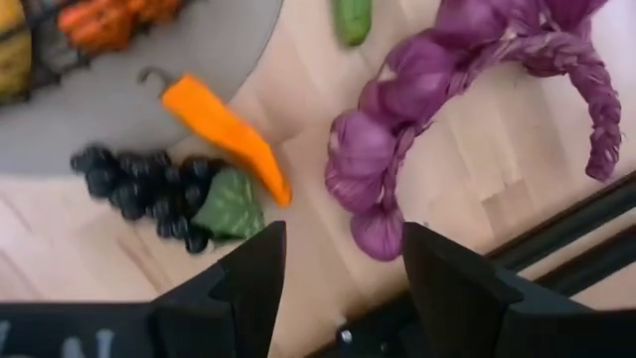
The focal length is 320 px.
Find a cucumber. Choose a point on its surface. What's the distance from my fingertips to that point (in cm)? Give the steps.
Where the fingertips would meet: pixel (348, 233), depth ≈ 10.9 cm
Cucumber: pixel (359, 25), depth ≈ 23.7 cm
Forward = object depth - fingertip depth = 23.7 - 10.9 = 12.8 cm
Right of the fingertips ≈ 2.0 cm
Down from the fingertips ≈ -13.1 cm
Straight-line distance = √(forward² + right² + down²) = √(12.8² + 2.0² + (-13.1)²) = 18.4 cm
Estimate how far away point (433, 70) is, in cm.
19.0
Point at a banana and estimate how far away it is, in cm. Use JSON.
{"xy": [16, 45], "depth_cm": 21.5}
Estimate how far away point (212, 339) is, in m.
0.048
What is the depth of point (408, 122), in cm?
22.3
